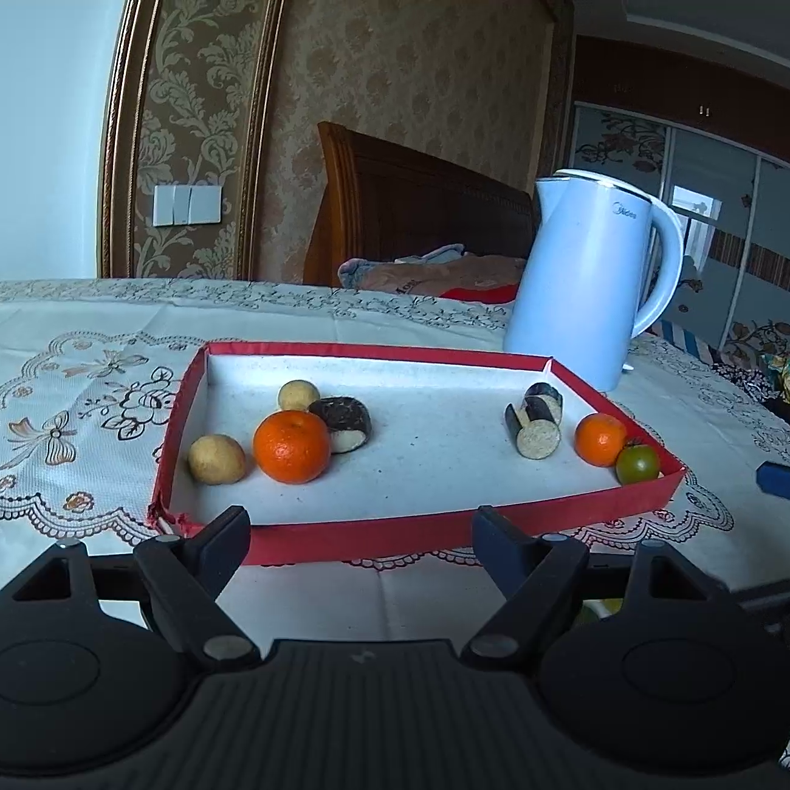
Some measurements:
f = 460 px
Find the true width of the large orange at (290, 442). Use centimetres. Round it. about 4 cm
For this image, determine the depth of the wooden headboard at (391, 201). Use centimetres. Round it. about 135 cm
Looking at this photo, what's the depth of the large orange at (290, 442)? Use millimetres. about 238 mm
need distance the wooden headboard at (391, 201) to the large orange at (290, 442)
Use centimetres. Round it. about 130 cm
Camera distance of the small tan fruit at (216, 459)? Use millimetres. about 229 mm
